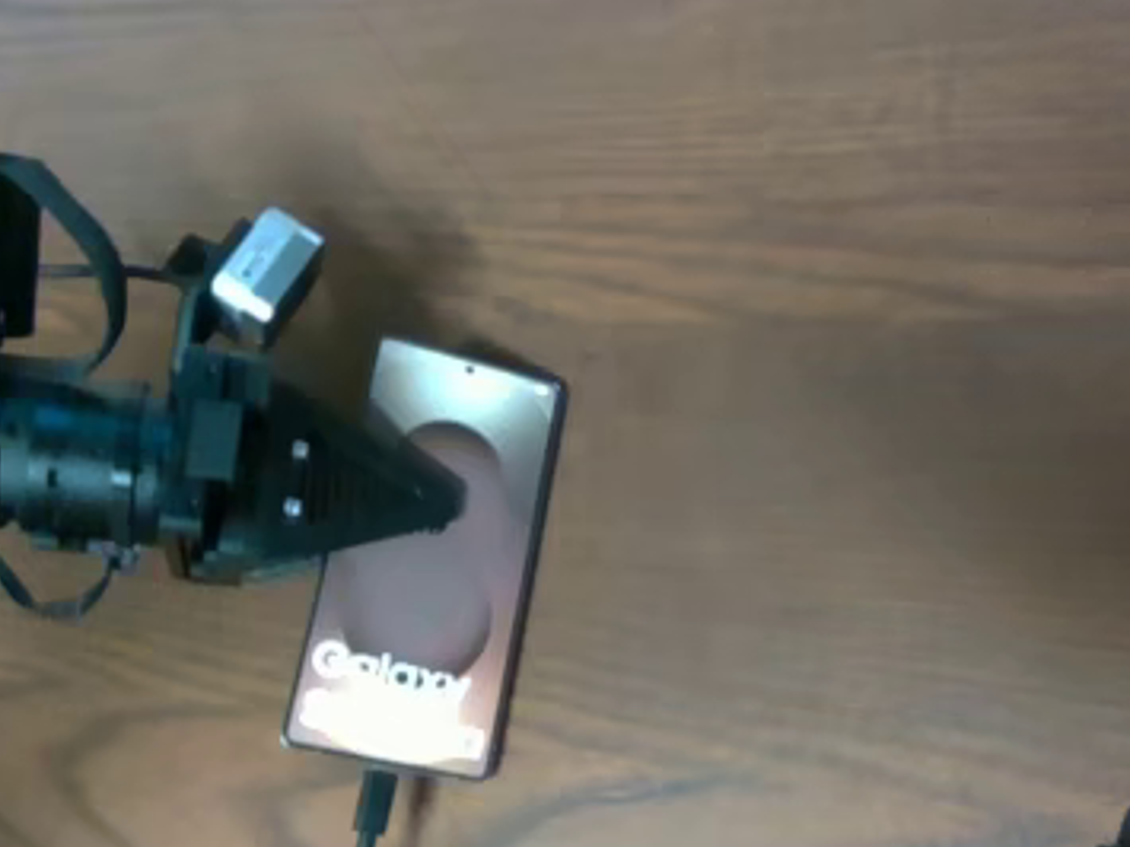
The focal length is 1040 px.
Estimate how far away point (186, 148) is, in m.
0.556
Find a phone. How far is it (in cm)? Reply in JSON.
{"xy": [415, 632], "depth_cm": 39.9}
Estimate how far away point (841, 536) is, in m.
0.370
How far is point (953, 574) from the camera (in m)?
0.352
